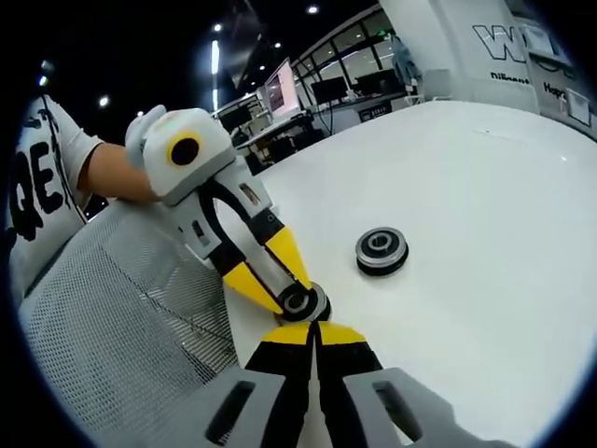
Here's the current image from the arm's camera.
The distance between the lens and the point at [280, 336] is 8.4 cm.
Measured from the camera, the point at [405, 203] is 20.8 cm away.
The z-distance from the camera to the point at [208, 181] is 14.8 cm.
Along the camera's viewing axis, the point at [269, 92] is 80.0 cm out.
